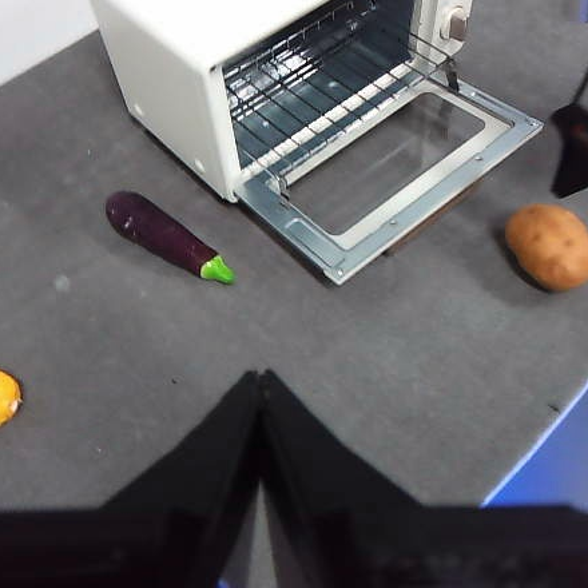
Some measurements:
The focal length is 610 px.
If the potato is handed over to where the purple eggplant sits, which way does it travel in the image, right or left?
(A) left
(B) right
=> (A) left
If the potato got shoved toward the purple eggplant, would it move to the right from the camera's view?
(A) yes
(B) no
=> (B) no
